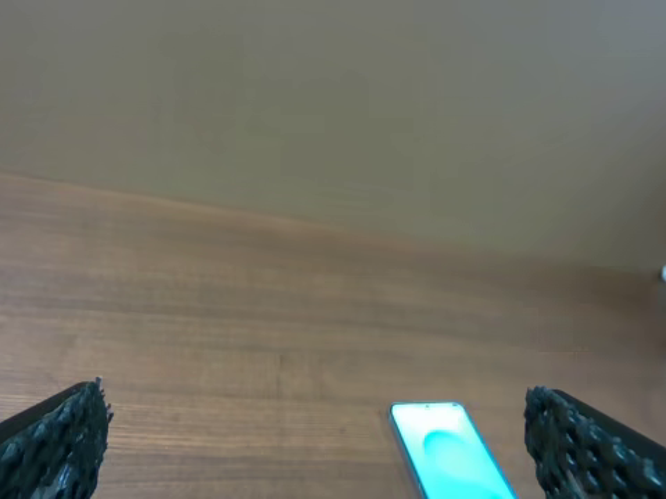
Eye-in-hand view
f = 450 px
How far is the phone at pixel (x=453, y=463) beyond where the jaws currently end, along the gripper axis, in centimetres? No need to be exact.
Approximately 16 cm.
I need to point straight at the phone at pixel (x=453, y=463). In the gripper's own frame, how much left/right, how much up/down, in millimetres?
Right: 95 mm and down: 214 mm.
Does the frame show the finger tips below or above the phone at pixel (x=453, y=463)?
Above.
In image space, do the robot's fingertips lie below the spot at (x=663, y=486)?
No.
